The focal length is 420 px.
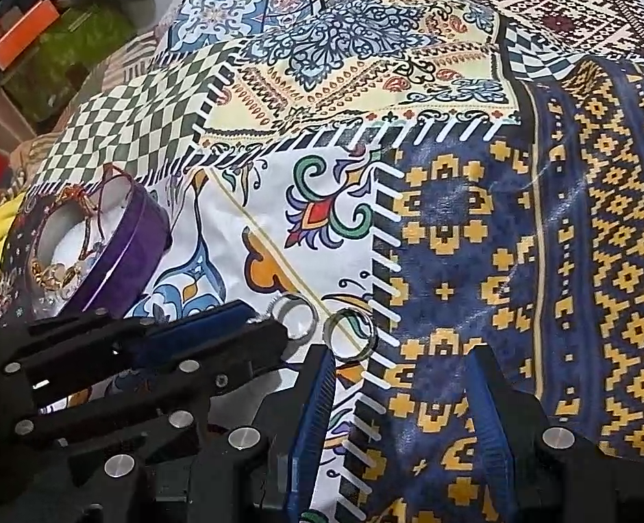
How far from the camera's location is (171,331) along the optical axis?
15.9cm

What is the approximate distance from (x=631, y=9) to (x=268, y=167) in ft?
1.506

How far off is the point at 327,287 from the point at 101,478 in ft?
0.410

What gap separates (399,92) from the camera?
0.664ft

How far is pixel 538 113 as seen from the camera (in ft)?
0.535

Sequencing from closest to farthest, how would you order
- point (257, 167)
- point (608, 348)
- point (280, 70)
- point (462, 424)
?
1. point (608, 348)
2. point (462, 424)
3. point (257, 167)
4. point (280, 70)

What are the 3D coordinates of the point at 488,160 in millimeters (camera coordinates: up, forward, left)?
(42, 160, -67)

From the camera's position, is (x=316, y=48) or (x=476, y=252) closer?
(x=476, y=252)

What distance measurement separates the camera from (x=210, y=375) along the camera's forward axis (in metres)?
0.137

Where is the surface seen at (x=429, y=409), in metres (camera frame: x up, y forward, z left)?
(-0.053, 0.141, -0.037)

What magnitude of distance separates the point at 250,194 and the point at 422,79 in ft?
0.370

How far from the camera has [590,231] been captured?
0.132 meters

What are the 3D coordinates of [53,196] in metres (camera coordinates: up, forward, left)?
(0.052, 0.304, 0.231)

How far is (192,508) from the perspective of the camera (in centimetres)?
6.1

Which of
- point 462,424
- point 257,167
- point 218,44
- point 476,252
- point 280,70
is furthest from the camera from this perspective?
point 218,44

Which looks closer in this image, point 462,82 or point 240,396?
point 240,396

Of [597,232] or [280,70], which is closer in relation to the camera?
[597,232]

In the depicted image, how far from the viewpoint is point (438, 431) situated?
13.4 centimetres

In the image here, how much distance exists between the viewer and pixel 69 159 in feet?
1.047

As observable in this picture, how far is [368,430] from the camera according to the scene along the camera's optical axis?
142 mm

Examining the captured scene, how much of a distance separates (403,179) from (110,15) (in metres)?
1.739

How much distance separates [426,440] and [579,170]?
122mm

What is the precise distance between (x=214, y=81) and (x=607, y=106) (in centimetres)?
21.9
